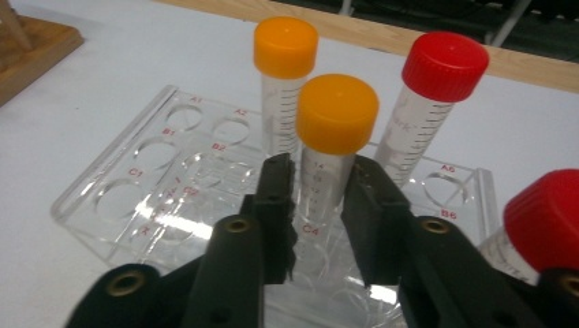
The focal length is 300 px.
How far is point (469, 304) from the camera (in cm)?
4.9
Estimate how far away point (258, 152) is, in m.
0.129
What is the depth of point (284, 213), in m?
0.074
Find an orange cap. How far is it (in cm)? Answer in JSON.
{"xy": [339, 99], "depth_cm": 6.3}
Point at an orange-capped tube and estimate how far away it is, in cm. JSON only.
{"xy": [286, 37], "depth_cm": 9.0}
